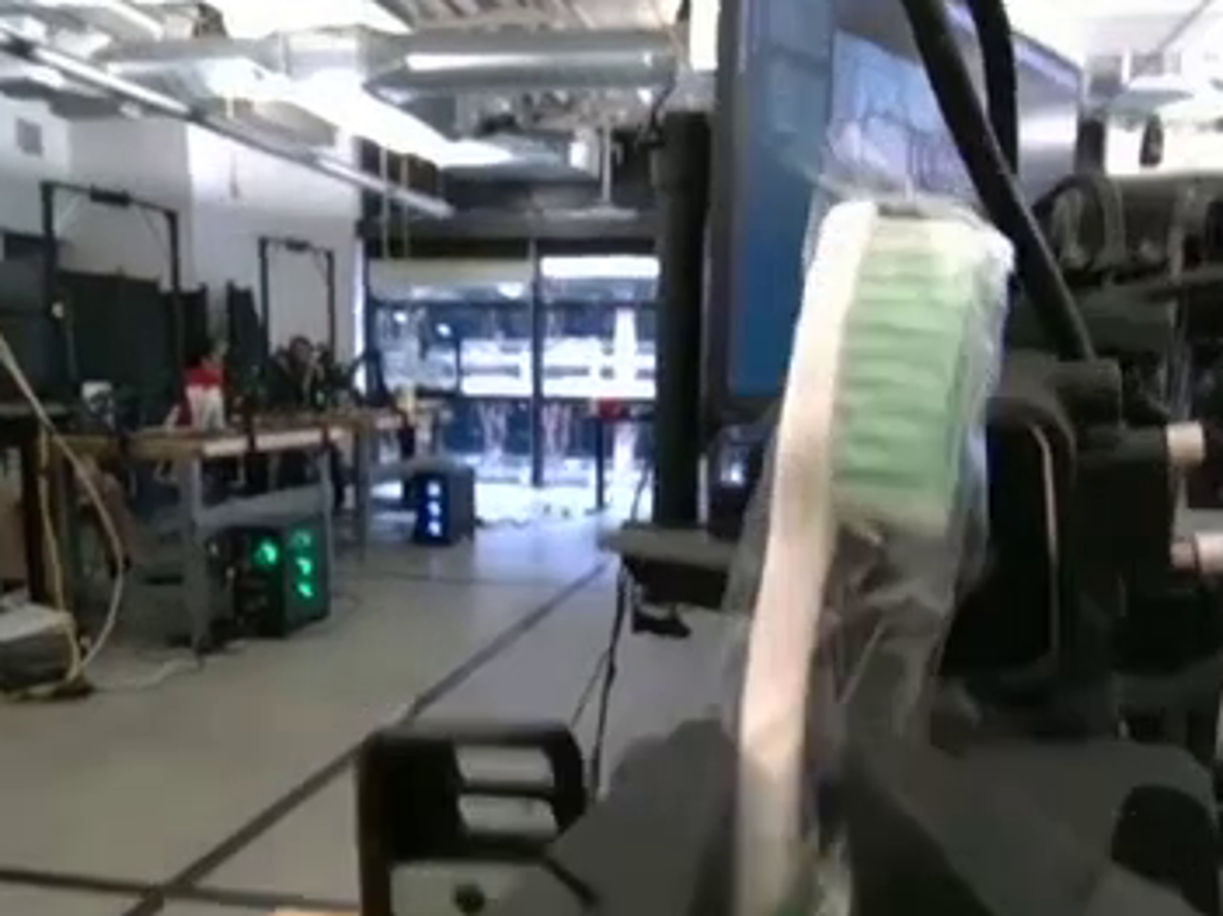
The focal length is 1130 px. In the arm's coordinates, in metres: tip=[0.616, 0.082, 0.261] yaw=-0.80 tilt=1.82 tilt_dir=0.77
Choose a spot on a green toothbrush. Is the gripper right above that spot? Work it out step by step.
Green toothbrush: pixel (848, 444)
Going straight down, the gripper lands at: (778, 757)
Offset right in the image ~ 0.008 m
Offset up in the image ~ 0.002 m
Image right, in the arm's axes = (cos(yaw), sin(yaw)) = (cos(-0.80), sin(-0.80)) = (0.697, -0.717)
Image up, in the arm's axes = (-sin(yaw), cos(yaw)) = (0.717, 0.697)
Move = offset right * image right + offset up * image up = 0.008 * (0.697, -0.717) + 0.002 * (0.717, 0.697) = (0.007, -0.004) m
Target = tip + move = (0.616, 0.082) + (0.007, -0.004) = (0.623, 0.078) m
Length of the move = sqrt(0.007**2 + (-0.004)**2) = 0.008 m
Lined up (within 0.02 m)? 0.008 < 0.02, so yes
